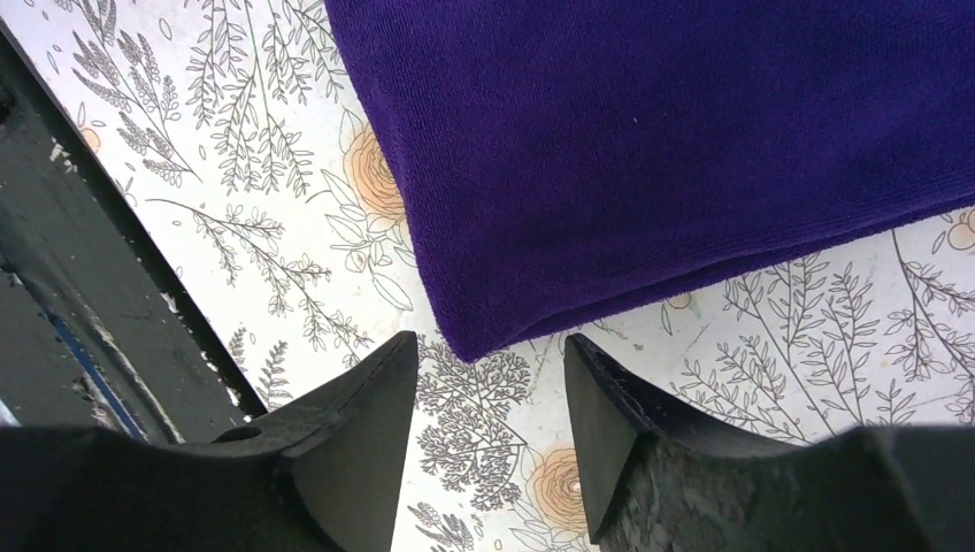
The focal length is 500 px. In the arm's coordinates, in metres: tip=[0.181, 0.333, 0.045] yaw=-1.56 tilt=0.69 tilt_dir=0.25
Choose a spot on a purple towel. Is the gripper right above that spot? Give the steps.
Purple towel: pixel (640, 146)
Where the gripper would land: (506, 313)
Offset right in the image ≈ 0.044 m
Offset up in the image ≈ 0.057 m
Image right, in the arm's axes = (cos(yaw), sin(yaw)) = (cos(-1.56), sin(-1.56)) = (0.011, -1.000)
Image up, in the arm's axes = (-sin(yaw), cos(yaw)) = (1.000, 0.011)
Move = offset right × image right + offset up × image up = 0.044 × (0.011, -1.000) + 0.057 × (1.000, 0.011) = (0.057, -0.043) m
Goal = tip + move = (0.181, 0.333) + (0.057, -0.043) = (0.238, 0.290) m
Length of the move = √(0.057² + (-0.043)²) = 0.071 m
Lined up (within 0.02 m)? 0.071 ≥ 0.02, so no
